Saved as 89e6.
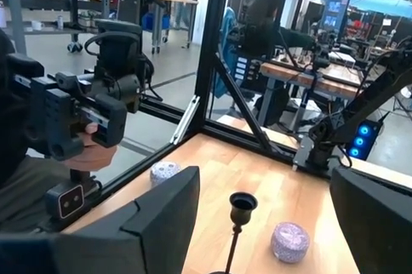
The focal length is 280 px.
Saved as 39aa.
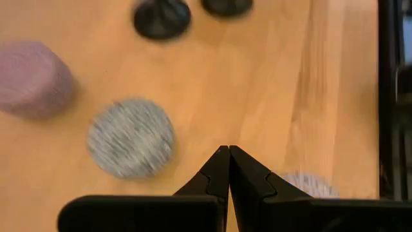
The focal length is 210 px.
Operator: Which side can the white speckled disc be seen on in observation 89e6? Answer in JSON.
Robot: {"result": "right"}
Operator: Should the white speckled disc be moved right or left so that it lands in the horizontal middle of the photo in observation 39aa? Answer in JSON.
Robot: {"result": "right"}
